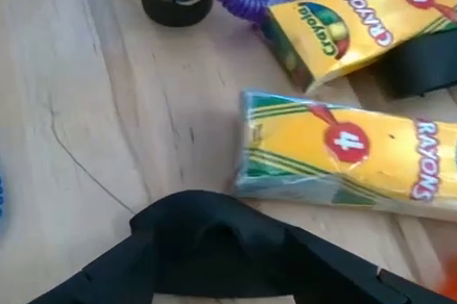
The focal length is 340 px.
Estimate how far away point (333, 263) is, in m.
0.077
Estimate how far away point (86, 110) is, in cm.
11.9
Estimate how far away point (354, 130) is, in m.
0.106
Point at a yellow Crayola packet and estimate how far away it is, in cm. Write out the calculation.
Position in the image: (331, 154)
Edge pixels: (373, 208), (384, 114)
Size in pixels = √((384 − 373)² + (208 − 114)²) = 95 px
Actual size ≈ 3.1 cm
Distance from the camera = focal length × actual size ÷ size in pixels = 340 × 3.1 ÷ 95 = 11.1 cm
